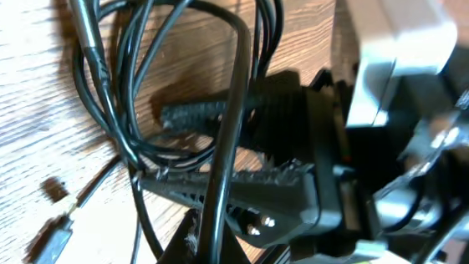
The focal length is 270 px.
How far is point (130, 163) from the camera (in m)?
0.152
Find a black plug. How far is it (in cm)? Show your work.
Pixel: (49, 246)
Opposite edges: (39, 236), (62, 250)
Span in pixels = sqrt((62 - 39)^2 + (250 - 236)^2) = 27 px
Physical span: about 1.4 cm
Depth = focal length * physical span / span in pixels = 270 * 1.4 / 27 = 14.0 cm
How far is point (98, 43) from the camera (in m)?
0.122
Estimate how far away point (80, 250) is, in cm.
16.6
